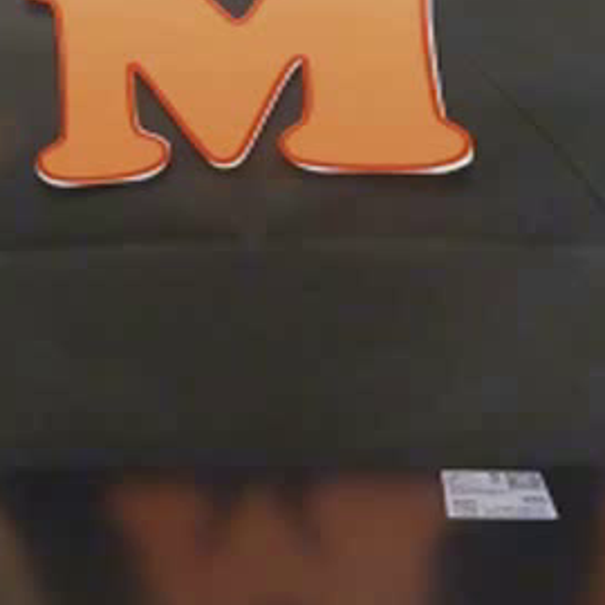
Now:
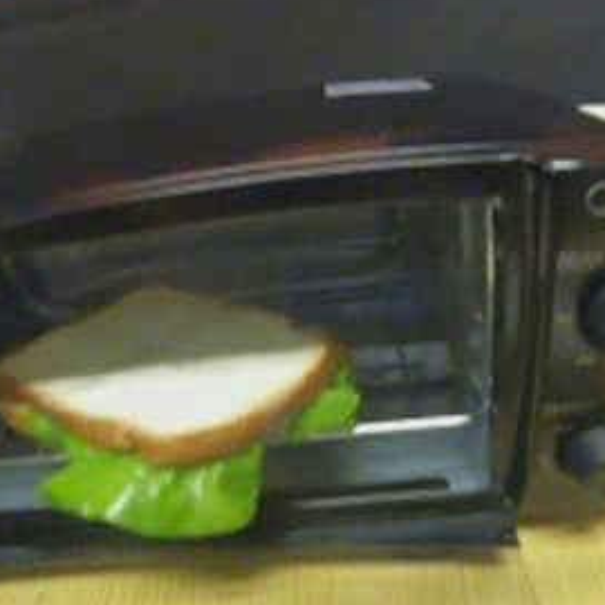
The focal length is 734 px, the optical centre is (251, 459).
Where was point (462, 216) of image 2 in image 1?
out of view
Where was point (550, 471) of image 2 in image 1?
out of view
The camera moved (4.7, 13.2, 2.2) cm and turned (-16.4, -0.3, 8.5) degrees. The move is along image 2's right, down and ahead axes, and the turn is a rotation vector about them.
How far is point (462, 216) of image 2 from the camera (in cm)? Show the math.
Match in image 1: out of view, so can't triangulate
Depth ≈ 21.6 cm
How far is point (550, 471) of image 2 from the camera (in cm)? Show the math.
Match in image 1: out of view, so can't triangulate
Depth ≈ 25.4 cm
